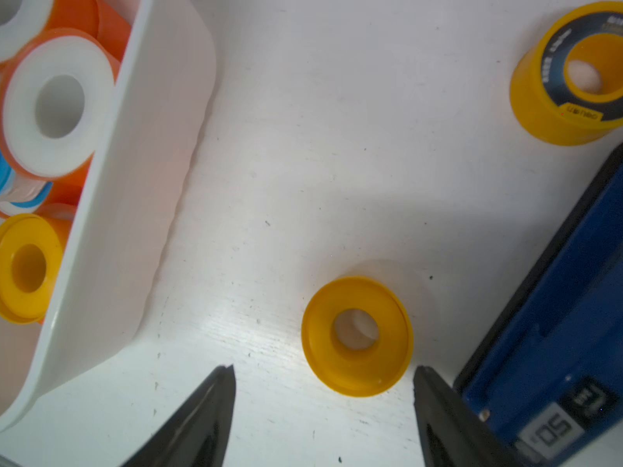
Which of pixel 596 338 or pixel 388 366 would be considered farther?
pixel 388 366

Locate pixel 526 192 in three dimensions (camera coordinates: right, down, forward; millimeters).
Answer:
(112, -20, 134)

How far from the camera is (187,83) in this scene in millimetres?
142

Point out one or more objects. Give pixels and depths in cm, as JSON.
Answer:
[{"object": "black-yellow roll", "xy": [594, 73], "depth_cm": 12.6}, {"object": "storage box", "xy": [137, 203], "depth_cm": 13.4}, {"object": "blue-and-black bar", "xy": [589, 322], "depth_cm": 9.5}]

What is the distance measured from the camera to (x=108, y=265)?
129mm

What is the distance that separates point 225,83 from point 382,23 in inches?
4.05

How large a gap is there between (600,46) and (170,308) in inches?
10.47

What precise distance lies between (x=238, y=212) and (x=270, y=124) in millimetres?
55

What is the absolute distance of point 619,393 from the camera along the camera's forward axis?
8.8 cm

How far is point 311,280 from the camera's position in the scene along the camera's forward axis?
15.6 cm

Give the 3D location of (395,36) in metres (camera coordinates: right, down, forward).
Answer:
(0.049, -0.107, 0.150)

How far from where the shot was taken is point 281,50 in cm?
16.5

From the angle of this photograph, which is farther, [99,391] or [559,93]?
[99,391]

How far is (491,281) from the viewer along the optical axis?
136 millimetres

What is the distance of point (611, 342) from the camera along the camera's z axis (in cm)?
8.8

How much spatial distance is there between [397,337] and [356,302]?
0.025 meters

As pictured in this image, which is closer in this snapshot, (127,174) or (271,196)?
(127,174)

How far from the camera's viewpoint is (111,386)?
18.5 centimetres
